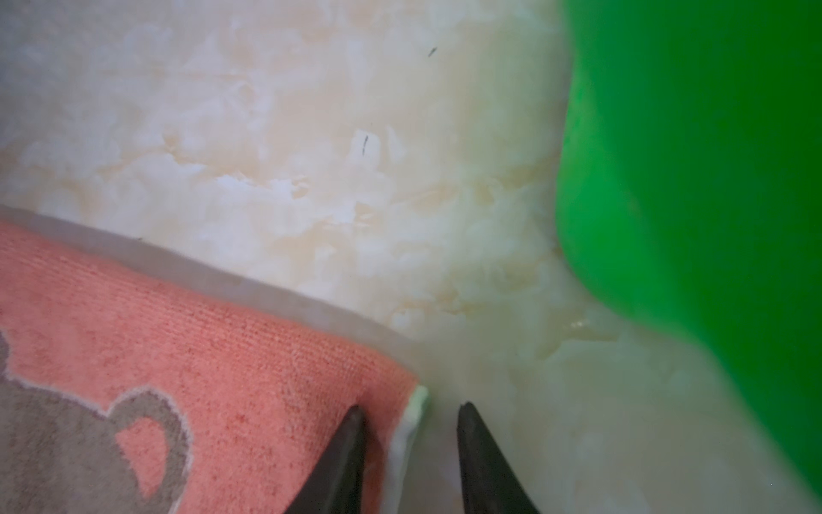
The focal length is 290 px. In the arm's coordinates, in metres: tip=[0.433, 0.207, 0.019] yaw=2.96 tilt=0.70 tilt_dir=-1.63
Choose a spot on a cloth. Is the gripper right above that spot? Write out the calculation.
Cloth: at (175, 402)
Spot straight below the gripper: (405, 421)
Error right in the picture ≈ -0.083 m
Error up in the picture ≈ 0.004 m
Picture right, in the arm's axes = (cos(yaw), sin(yaw)) = (cos(2.96), sin(2.96)) = (-0.984, 0.181)
Picture up, in the arm's axes = (-sin(yaw), cos(yaw)) = (-0.181, -0.984)
Move = error right · picture right + error up · picture up = -0.083 · (-0.984, 0.181) + 0.004 · (-0.181, -0.984) = (0.081, -0.019) m
Goal = tip + move = (0.433, 0.207) + (0.081, -0.019) = (0.514, 0.188) m
Length of the move = √(0.081² + (-0.019)²) = 0.083 m
Lined up (within 0.02 m)? 0.083 ≥ 0.02, so no
